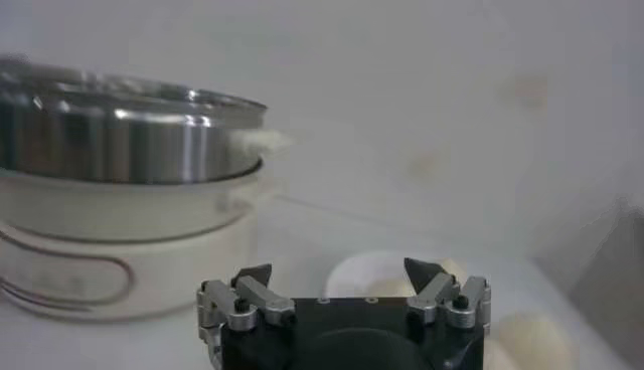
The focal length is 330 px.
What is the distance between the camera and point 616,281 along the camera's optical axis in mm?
567

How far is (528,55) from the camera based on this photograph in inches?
22.95

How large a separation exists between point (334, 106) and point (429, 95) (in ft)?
0.603

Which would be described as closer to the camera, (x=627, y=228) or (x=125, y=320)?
(x=125, y=320)

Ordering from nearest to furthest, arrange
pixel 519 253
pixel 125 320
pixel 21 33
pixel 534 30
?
pixel 125 320 → pixel 534 30 → pixel 519 253 → pixel 21 33

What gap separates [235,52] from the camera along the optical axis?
0.708 m

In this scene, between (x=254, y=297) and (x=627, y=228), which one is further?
(x=627, y=228)

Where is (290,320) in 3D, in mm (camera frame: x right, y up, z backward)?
(-16, -59, -151)

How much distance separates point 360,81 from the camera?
0.650m

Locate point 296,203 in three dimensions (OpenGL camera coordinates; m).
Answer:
(-0.061, -0.027, -0.723)

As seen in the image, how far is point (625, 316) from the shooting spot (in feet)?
1.755

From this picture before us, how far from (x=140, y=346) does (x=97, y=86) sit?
0.358 meters

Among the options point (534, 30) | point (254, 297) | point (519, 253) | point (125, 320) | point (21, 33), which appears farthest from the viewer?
point (21, 33)

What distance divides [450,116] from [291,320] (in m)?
0.578

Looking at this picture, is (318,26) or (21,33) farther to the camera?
(21,33)

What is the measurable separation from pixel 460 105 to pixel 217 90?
0.505 metres

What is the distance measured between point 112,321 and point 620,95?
80.8cm

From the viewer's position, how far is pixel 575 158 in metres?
0.603

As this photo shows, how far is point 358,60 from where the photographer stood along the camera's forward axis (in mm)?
644

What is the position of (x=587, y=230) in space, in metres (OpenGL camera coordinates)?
(0.500, -0.075, -0.624)

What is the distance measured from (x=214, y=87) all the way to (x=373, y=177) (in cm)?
39.9

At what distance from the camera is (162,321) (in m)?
0.322

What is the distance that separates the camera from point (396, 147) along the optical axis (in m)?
0.662
